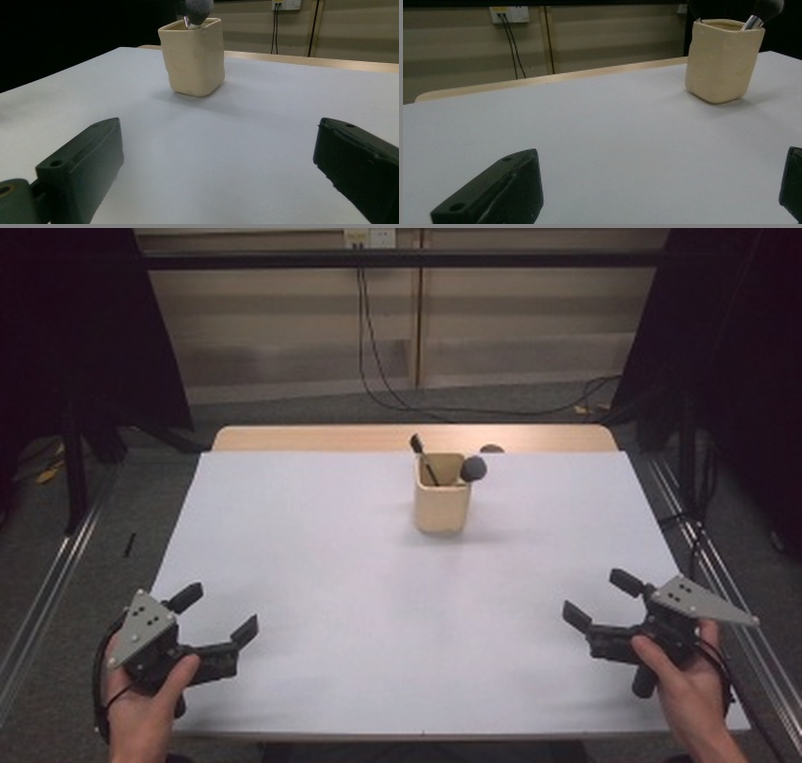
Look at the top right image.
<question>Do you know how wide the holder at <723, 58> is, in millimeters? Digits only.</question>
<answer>93</answer>
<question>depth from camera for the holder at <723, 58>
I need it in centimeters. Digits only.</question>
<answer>35.2</answer>
